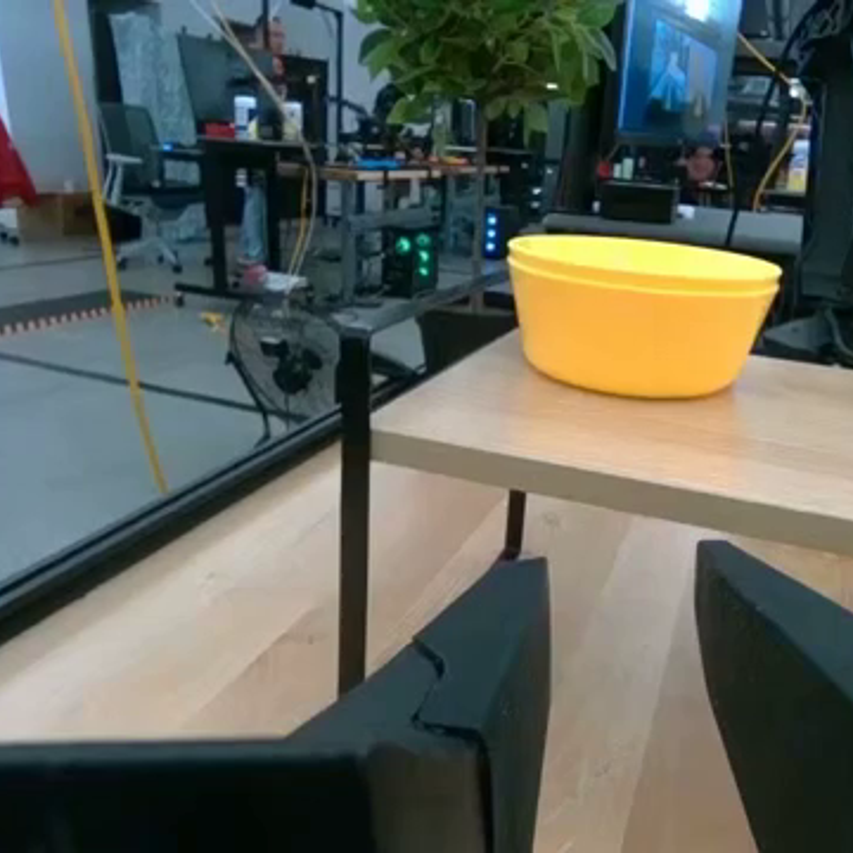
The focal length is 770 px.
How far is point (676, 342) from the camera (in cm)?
29.8
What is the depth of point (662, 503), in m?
0.238
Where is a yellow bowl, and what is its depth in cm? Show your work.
Location: (636, 342)
Edges: (521, 321), (749, 344)
Apparent size = sqrt((749 - 521)**2 + (344 - 321)**2) = 229 px
Actual size ~ 9.5 cm
Depth = focal length * actual size / apparent size = 770 * 9.5 / 229 = 31.9 cm
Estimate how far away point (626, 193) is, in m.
1.210
